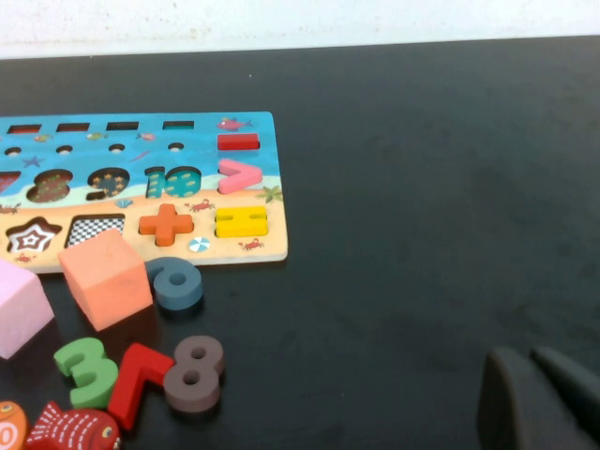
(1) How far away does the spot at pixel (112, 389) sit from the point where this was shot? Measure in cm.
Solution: Approximately 22 cm
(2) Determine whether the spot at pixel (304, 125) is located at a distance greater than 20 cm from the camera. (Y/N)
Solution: Y
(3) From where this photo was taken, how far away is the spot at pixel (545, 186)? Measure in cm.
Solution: Approximately 34 cm
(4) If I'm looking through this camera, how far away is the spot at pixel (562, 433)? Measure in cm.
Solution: Approximately 8 cm
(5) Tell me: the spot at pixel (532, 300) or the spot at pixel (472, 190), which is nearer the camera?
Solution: The spot at pixel (532, 300)
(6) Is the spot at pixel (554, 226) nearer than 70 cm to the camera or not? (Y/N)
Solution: Y
